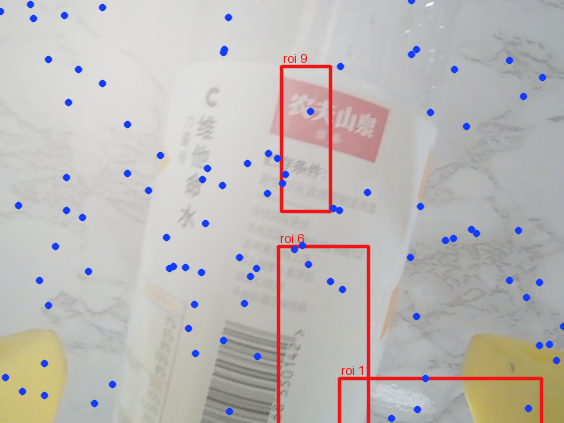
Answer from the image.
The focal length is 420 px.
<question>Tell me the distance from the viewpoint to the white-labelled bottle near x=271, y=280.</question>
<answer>Roughly 7.8 centimetres.</answer>
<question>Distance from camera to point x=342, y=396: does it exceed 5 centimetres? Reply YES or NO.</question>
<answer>YES.</answer>
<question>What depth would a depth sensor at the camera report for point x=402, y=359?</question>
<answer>Roughly 15.8 centimetres.</answer>
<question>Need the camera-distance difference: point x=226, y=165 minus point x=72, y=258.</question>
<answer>Roughly -5.9 centimetres.</answer>
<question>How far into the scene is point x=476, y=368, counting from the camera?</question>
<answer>Roughly 9.2 centimetres.</answer>
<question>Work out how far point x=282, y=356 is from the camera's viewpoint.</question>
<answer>Roughly 8.0 centimetres.</answer>
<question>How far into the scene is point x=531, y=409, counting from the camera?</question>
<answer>Roughly 7.4 centimetres.</answer>
